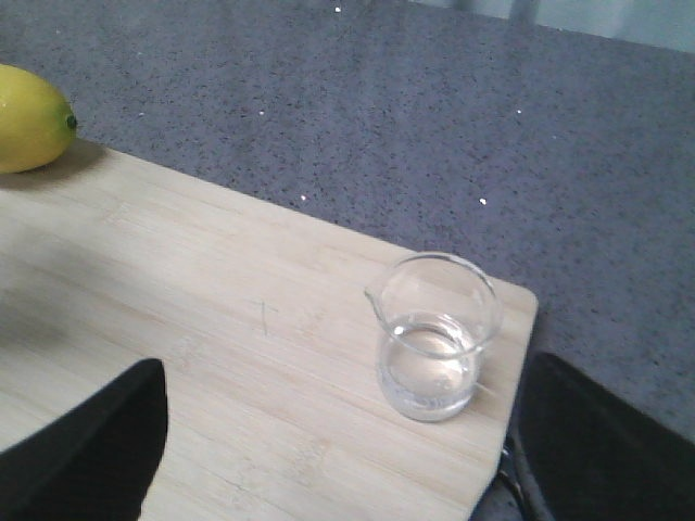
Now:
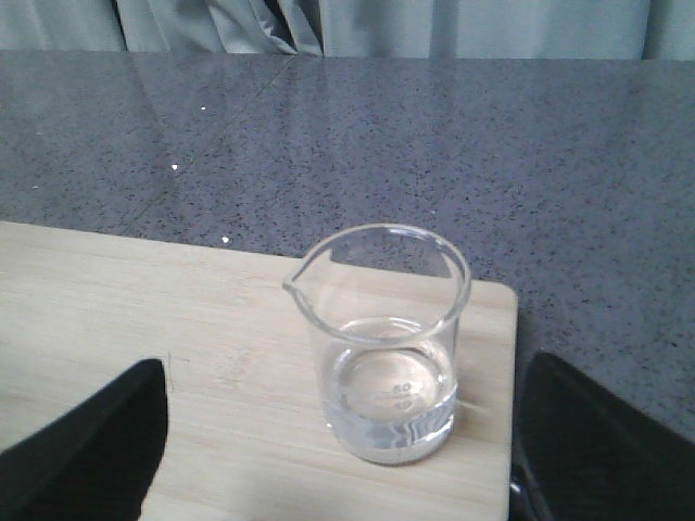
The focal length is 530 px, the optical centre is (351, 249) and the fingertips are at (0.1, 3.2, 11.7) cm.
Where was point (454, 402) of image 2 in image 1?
[472, 384]
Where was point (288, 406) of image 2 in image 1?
[349, 361]
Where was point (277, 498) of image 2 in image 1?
[338, 428]
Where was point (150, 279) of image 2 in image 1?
[246, 232]
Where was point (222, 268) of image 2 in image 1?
[303, 233]
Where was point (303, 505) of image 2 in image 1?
[355, 436]
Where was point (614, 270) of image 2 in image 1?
[625, 287]
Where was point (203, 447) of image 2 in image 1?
[287, 381]
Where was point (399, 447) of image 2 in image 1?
[427, 410]
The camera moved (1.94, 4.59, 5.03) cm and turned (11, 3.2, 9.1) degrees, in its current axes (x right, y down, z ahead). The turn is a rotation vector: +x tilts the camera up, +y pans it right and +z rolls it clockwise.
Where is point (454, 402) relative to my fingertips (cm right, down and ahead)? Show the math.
In image 1: (472, 384)
Lens distortion: small
Without the rotation = (472, 384) rotated by (-11, -3.2, -9.1) degrees = (477, 476)
Disparity in y = 476 - 402 = 74 px
Pixels from centre = 476 - 249 = 227 px
Depth = (focal length · move down - pixels from centre · move ahead) / disparity = (530 · 4.59 - 227 · 5.03) / 74 = (2432.7 - 1141.81) / 74 = 1290.89 / 74 = 17.4 cm
Right of the camera = (x - centre x) · depth / focal length = (454 - 351) · 17.4 / 530 = 3.4 cm
Down from the camera = (y - centre y) · depth / focal length = (402 - 249) · 17.4 / 530 = 5.0 cm
From the fingertips = (right, down, depth) - fingertips = (3.4, 5.0, 17.4) - (0.1, 3.2, 11.7) = (3.3, 1.8, 5.7) cm
Between the fingers? no
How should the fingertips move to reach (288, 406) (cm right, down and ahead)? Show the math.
In image 1: (349, 361)
Lens distortion: small
Without the rotation = (349, 361) rotated by (-11, -3.2, -9.1) degrees = (346, 474)
Disparity in y = 474 - 406 = 68 px
Pixels from centre = 474 - 249 = 225 px
Depth = (focal length · move down - pixels from centre · move ahead) / disparity = (530 · 4.59 - 225 · 5.03) / 68 = (2432.7 - 1131.75) / 68 = 1300.95 / 68 = 19.1 cm
Right of the camera = (x - centre x) · depth / focal length = (288 - 351) · 19.1 / 530 = -2.3 cm
Down from the camera = (y - centre y) · depth / focal length = (406 - 249) · 19.1 / 530 = 5.7 cm
From the fingertips = (right, down, depth) - fingertips = (-2.3, 5.7, 19.1) - (0.1, 3.2, 11.7) = (-2.4, 2.5, 7.4) cm
Between the fingers? no
